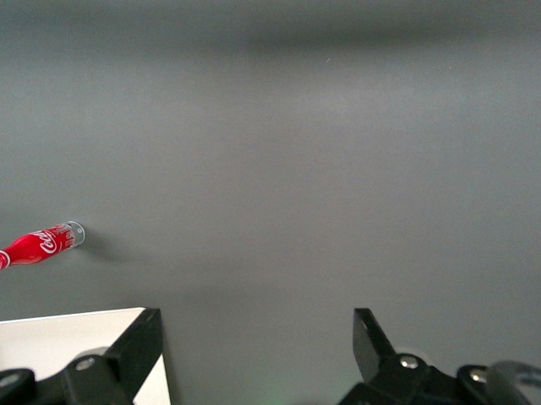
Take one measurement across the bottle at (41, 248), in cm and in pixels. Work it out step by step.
Actual size ≈ 5.1 cm
Endpoints: (37, 231), (45, 259)
Apparent size = sqrt((45 - 37)^2 + (259 - 231)^2) = 29 px
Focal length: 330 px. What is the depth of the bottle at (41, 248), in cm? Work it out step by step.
Distance = focal length * actual size / apparent size = 330 * 5.1 / 29 = 58.0 cm
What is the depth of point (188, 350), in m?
0.682
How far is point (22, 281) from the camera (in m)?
0.674
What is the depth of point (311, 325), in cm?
66.3
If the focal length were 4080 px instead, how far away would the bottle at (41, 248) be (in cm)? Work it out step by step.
Distance = focal length * actual size / apparent size = 4080 * 5.1 / 29 = 717.5 cm
